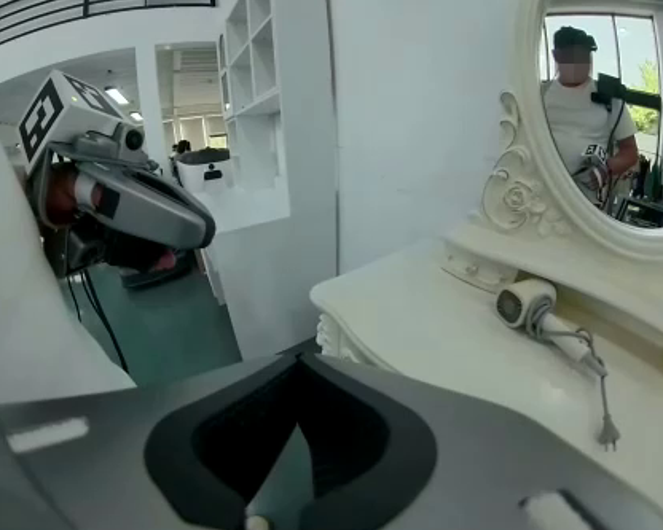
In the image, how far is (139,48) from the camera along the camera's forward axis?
1.52 meters

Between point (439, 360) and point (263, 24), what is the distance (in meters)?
1.27

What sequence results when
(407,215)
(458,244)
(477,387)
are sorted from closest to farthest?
(477,387), (458,244), (407,215)

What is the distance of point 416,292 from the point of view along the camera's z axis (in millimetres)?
515

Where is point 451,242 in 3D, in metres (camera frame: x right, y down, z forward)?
(0.277, -0.048, 0.530)

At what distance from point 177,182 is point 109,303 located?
4.379 ft

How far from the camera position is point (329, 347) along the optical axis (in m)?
0.56

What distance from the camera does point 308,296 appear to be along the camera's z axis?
49.54 inches

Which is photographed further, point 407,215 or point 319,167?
point 319,167

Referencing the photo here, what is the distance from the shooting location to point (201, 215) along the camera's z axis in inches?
5.67

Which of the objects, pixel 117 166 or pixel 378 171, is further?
pixel 378 171

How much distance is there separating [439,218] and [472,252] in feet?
0.85

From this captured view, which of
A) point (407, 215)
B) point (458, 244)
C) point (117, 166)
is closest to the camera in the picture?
point (117, 166)

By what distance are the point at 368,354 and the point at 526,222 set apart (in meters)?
0.46

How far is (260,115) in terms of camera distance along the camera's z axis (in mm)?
1355

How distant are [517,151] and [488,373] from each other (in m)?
0.46

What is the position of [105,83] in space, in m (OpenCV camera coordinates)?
(-3.467, -2.812, 2.160)

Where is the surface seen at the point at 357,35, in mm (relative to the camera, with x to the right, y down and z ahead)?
(126, -861, 687)

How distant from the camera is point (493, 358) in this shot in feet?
1.14

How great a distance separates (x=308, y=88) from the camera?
2.712 ft

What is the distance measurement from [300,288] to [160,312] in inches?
47.96

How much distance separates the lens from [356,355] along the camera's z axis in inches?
16.74

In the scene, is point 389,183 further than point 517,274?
Yes
